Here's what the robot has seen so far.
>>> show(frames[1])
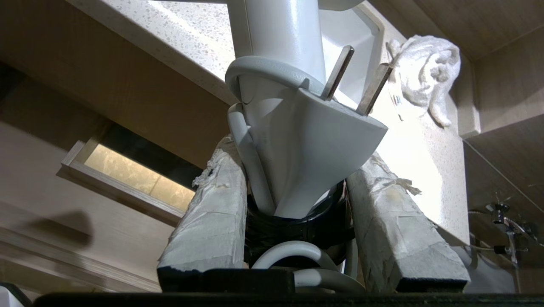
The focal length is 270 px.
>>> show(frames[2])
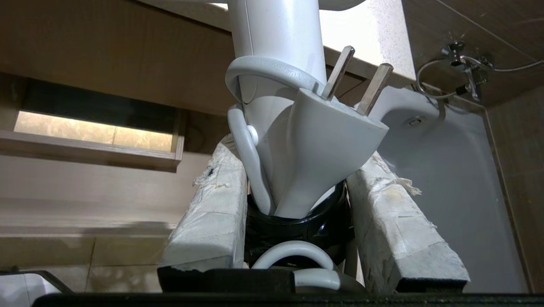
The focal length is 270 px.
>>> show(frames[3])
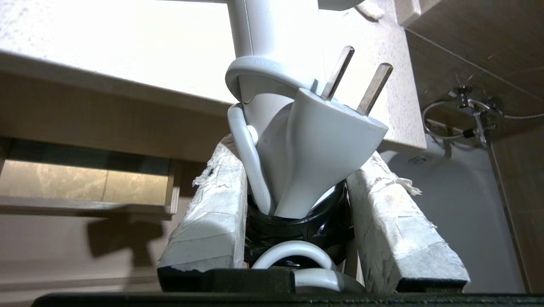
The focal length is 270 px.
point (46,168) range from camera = 67.6 centimetres
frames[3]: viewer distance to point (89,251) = 66.6 centimetres
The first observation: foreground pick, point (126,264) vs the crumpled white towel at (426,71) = the crumpled white towel at (426,71)
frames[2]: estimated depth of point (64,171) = 68.2 centimetres
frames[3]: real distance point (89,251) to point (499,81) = 112.5 centimetres
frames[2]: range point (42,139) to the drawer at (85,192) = 15.5 centimetres
